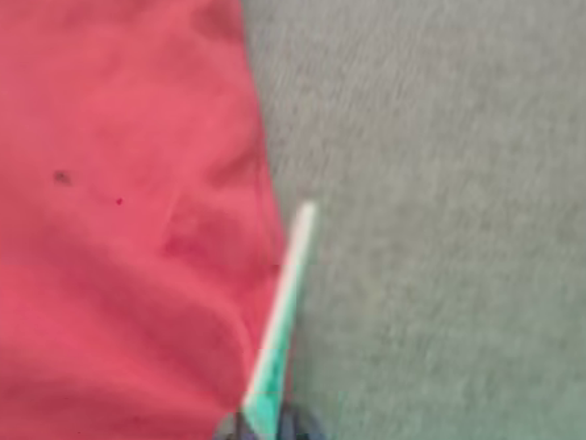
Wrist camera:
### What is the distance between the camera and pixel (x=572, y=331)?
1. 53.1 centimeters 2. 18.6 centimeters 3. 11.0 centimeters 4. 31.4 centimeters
3

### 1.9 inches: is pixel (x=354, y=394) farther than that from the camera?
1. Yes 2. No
1

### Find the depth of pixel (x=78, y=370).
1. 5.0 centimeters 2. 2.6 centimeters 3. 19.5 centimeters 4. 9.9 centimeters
4

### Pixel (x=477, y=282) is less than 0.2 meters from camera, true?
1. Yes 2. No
1

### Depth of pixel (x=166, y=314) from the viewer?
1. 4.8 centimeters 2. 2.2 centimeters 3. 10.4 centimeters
3

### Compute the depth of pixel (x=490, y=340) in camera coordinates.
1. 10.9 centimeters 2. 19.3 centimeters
1

